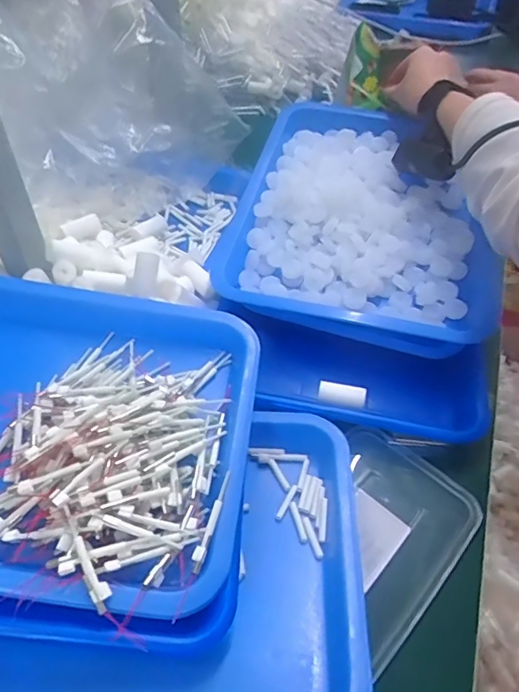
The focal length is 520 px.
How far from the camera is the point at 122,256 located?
539 mm

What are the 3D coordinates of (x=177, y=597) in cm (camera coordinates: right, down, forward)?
(-4.7, 14.4, 29.8)

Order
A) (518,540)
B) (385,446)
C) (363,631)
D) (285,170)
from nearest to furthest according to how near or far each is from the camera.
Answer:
(363,631), (385,446), (285,170), (518,540)

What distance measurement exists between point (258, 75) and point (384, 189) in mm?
455

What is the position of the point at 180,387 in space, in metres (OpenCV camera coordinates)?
(-0.059, 0.031, 0.388)

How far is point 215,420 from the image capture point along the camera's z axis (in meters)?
0.384

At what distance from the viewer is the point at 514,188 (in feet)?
1.221

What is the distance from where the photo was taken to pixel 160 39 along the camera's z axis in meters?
0.527

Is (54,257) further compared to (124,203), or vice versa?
(124,203)

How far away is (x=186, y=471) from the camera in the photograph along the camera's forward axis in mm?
356

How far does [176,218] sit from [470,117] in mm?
341

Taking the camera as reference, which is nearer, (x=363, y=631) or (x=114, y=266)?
(x=363, y=631)

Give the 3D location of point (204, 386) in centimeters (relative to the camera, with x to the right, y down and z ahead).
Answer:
(-4.3, 3.2, 40.8)

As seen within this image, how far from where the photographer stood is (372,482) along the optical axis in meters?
0.411

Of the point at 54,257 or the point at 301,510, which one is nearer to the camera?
the point at 301,510

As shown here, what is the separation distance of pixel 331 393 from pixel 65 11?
477mm

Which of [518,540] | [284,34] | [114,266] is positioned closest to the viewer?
[114,266]

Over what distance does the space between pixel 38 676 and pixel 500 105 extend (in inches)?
20.82

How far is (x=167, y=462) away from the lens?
345 millimetres

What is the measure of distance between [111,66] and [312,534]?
524 millimetres

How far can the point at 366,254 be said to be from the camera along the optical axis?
1.670ft

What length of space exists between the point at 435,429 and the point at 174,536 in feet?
0.729

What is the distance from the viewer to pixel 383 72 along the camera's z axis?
646mm
